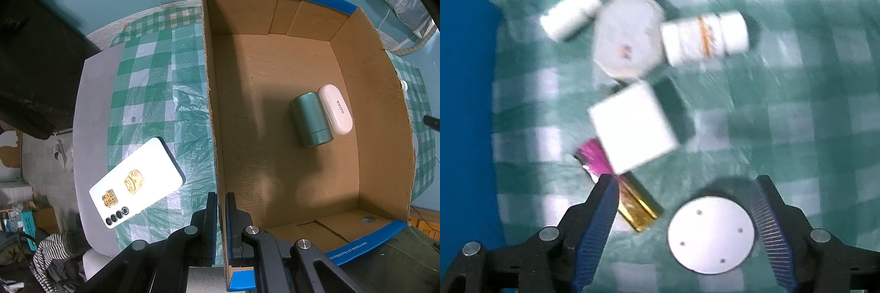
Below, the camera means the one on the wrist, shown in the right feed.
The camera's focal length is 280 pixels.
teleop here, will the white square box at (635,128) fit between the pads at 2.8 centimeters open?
No.
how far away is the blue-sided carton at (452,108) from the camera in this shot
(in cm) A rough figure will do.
17 centimeters.
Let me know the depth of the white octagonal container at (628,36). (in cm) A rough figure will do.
20 centimeters.
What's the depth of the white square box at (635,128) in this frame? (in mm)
183 millimeters.
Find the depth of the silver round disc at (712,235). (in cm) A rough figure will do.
17 centimeters.
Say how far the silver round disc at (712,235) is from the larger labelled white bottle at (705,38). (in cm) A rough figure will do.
13 centimeters.
